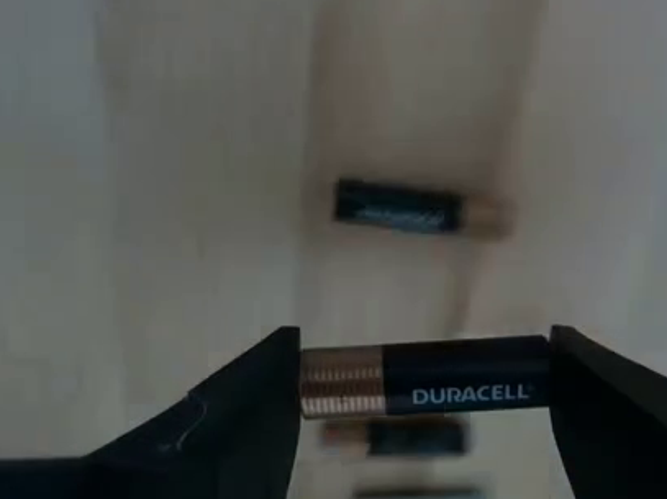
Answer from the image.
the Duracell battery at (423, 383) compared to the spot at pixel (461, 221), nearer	The Duracell battery at (423, 383).
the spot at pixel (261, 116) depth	12.4 cm.
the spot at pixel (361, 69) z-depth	11.9 cm.
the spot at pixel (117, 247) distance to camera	13.8 cm.
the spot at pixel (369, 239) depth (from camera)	13.5 cm.
